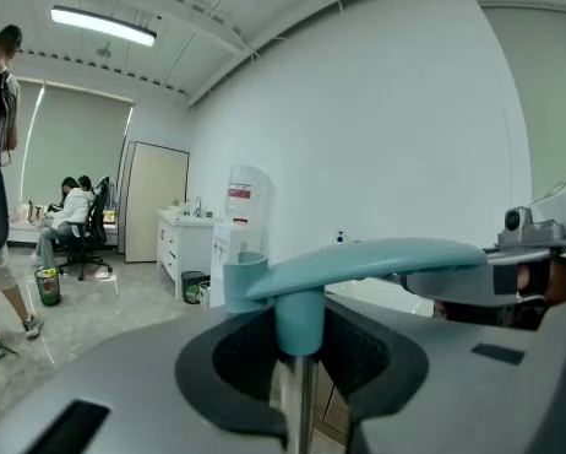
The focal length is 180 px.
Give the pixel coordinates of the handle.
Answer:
(299, 322)

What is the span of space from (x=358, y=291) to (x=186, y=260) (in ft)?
5.50

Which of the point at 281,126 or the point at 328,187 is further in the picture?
the point at 281,126

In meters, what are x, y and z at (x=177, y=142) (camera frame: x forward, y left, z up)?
(3.038, 2.030, 1.529)

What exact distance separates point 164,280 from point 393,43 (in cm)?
319.3

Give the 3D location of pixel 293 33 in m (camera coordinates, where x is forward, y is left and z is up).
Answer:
(1.286, -0.065, 1.943)

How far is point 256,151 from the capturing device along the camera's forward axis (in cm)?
159.9

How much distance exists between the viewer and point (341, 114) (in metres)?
1.00

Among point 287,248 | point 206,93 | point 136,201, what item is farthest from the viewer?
point 206,93

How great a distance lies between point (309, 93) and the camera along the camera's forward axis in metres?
1.17

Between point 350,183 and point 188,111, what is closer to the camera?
point 350,183

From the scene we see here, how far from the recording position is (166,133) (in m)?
2.87

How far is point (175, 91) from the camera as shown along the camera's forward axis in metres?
2.71

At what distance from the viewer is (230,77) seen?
209.8cm

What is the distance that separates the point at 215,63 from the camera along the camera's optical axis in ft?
6.50

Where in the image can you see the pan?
(368, 259)

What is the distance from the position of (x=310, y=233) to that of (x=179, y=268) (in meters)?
1.42

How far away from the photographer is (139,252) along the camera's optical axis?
2479 millimetres

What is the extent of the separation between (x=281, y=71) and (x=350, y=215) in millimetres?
1511
